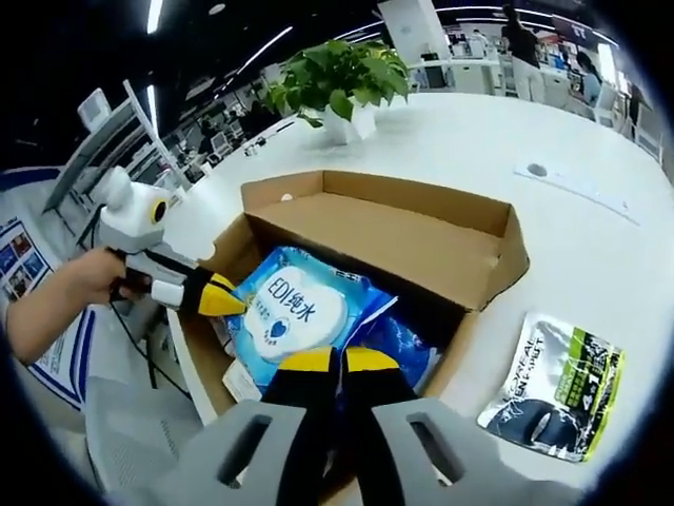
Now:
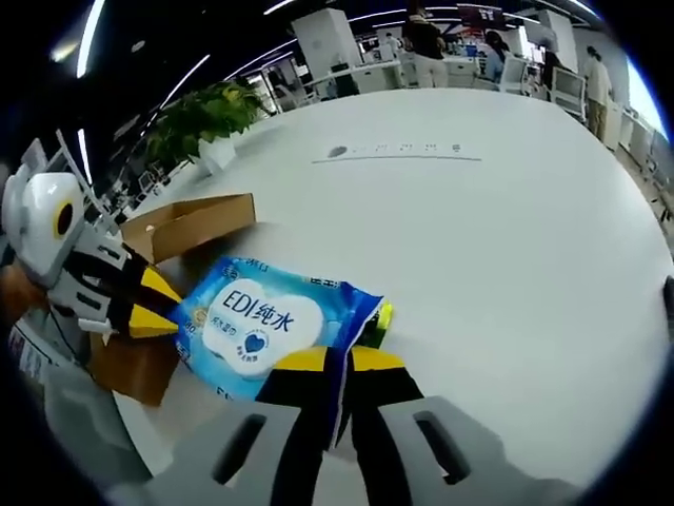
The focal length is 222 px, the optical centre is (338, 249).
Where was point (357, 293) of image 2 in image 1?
moved
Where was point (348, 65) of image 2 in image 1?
[438, 56]
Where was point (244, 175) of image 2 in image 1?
[419, 158]
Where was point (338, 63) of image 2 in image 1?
[428, 52]
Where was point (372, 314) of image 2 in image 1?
moved
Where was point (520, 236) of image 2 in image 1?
out of view
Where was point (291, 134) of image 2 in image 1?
[450, 123]
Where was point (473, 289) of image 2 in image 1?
out of view
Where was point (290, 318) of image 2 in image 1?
moved
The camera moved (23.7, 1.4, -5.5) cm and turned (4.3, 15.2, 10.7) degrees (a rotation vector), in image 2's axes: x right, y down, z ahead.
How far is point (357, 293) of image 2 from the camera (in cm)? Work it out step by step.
In image 1: it moved, so can't triangulate
Depth by eye ~ 13.7 cm
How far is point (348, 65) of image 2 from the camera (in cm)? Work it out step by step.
In image 1: (438, 56)
Lens distortion: too large to triangulate
Depth by eye ~ 376.9 cm
